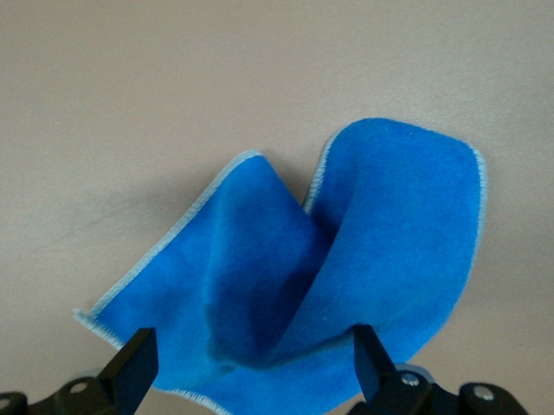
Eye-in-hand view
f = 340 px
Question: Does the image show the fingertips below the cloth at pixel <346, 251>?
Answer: yes

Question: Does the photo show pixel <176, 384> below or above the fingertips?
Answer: below

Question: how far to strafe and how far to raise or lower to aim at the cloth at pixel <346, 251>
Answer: right by 4.1 cm and up by 4.2 cm

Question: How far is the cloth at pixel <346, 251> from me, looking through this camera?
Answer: 15.2 cm

